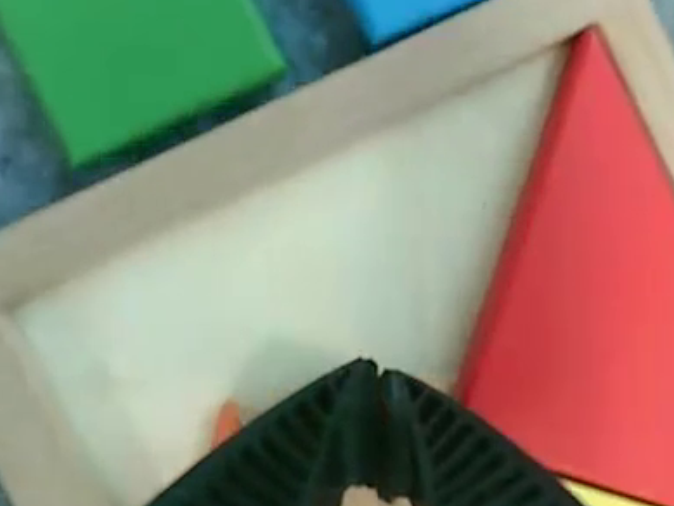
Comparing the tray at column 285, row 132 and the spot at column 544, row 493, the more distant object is the tray at column 285, row 132.
